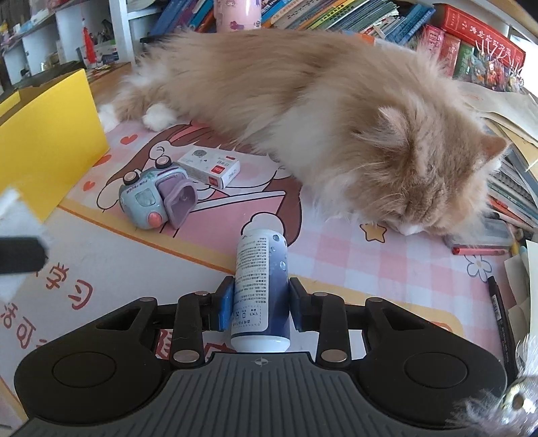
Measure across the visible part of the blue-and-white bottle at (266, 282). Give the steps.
True span: about 2.8 cm
Endpoints: (234, 283), (288, 282)
Apparent span = sqrt((288 - 234)^2 + (283 - 282)^2) = 54 px
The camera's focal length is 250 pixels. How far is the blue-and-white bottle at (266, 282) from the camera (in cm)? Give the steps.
Depth = focal length * true span / apparent span = 250 * 2.8 / 54 = 13.0 cm
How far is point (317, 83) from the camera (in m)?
0.202
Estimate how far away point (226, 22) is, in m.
0.332
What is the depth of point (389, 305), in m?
0.080
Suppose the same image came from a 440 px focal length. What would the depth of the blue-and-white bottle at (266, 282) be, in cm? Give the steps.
Depth = focal length * true span / apparent span = 440 * 2.8 / 54 = 22.8 cm
